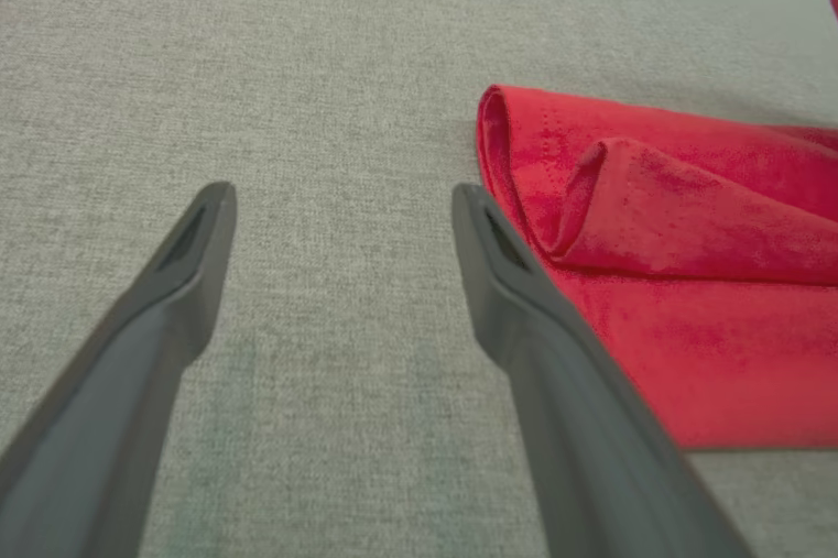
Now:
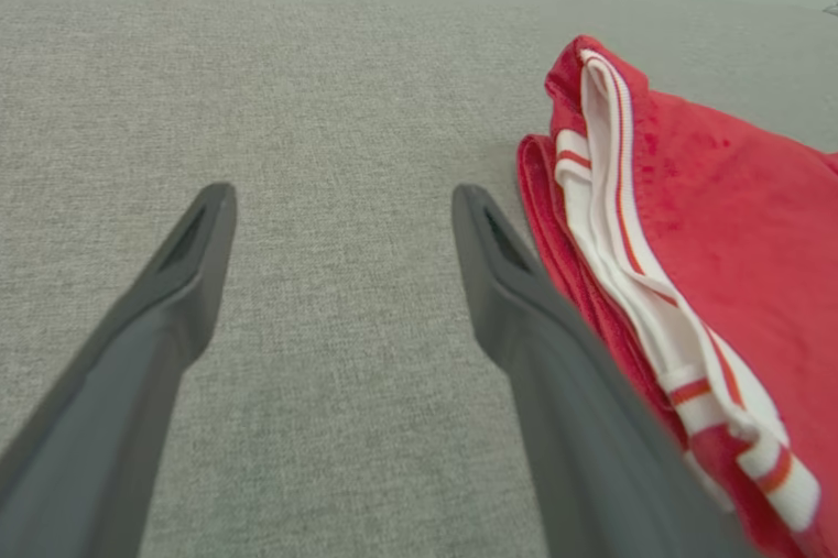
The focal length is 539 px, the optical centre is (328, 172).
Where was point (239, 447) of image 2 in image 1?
[399, 309]
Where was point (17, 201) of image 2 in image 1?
[198, 77]
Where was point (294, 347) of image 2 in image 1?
[449, 236]
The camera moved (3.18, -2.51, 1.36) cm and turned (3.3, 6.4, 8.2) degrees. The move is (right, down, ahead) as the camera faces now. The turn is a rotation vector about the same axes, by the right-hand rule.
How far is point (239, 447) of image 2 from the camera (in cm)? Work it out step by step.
In image 1: (399, 309)
Lens distortion: small
Corrected for the turn = (399, 309) rotated by (-3.3, -6.4, -8.2) degrees = (360, 333)
Parallax in x = 360 - 239 = 121 px
Pixels from centre = 360 - 328 = 32 px
Depth = (focal length * move right - pixels from centre * move ahead) / parallax = (539 * 3.18 - 32 * 1.36) / 121 = (1714.02 - 43.52) / 121 = 1670.5 / 121 = 13.8 cm
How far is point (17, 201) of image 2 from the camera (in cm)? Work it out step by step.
In image 1: (198, 77)
Lens distortion: small
Corrected for the turn = (198, 77) rotated by (-3.3, -6.4, -8.2) degrees = (123, 130)
Parallax in x = 123 - 17 = 106 px
Pixels from centre = 123 - 328 = -205 px
Depth = (focal length * move right - pixels from centre * move ahead) / parallax = (539 * 3.18 - (-205) * 1.36) / 106 = (1714.02 - (-278.8)) / 106 = 1992.82 / 106 = 18.8 cm
